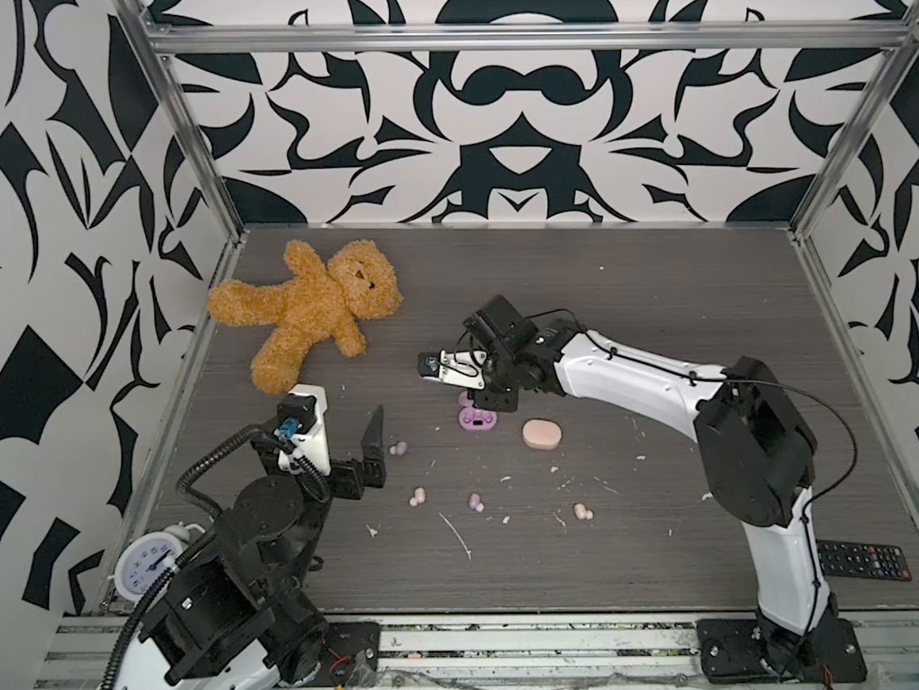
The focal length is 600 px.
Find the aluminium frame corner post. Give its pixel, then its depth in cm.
(843, 157), 112.8 cm
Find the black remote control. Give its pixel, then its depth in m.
(850, 558), 0.821 m
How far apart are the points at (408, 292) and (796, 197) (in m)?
0.819
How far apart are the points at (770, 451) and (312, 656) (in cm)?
54.2
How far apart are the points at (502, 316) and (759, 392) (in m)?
0.306
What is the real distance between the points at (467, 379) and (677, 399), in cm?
32.3
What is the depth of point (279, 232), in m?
1.247
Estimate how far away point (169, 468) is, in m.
0.930
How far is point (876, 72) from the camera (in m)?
1.015
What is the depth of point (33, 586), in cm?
73.1
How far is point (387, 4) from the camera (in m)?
0.928
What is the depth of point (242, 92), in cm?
104.2
